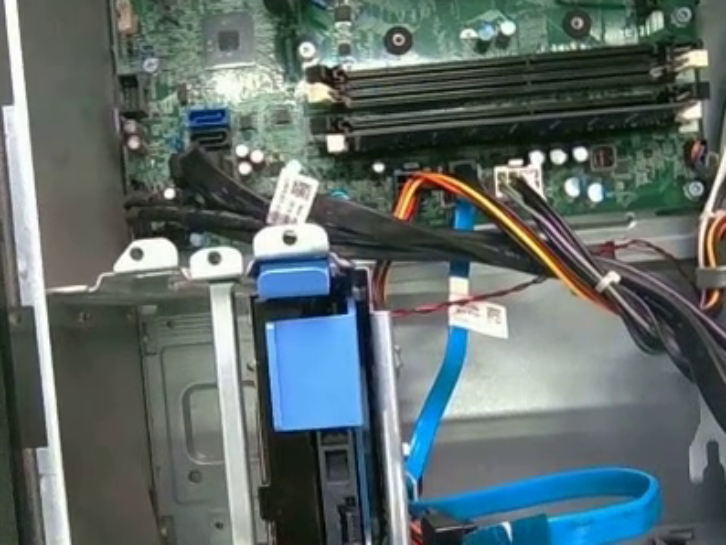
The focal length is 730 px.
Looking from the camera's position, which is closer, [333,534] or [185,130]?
[333,534]

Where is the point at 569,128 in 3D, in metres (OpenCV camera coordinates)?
(0.084, -0.058, 0.308)

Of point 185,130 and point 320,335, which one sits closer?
point 320,335

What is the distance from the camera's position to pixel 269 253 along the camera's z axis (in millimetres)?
169

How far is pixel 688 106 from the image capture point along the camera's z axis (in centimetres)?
30.2

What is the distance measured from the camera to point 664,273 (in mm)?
323

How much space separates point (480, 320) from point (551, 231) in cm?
4.0

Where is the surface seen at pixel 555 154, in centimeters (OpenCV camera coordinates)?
(7.8, -4.8, 30.7)

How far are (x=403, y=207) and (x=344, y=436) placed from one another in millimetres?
123

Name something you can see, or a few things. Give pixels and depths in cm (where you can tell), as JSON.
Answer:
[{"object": "blue data cable", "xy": [547, 503]}, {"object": "disk", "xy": [300, 366], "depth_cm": 16.9}, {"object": "silver drive cage", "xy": [191, 496], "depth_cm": 31.6}]

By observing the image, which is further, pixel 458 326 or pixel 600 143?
pixel 600 143

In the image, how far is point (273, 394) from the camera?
16.8 cm

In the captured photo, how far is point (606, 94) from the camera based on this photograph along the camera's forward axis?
313 millimetres

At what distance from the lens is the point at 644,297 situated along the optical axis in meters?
0.259

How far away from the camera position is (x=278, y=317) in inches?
6.68

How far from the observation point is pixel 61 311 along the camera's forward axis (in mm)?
171

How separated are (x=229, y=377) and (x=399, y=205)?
12.5cm

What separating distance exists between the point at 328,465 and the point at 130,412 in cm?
14.5
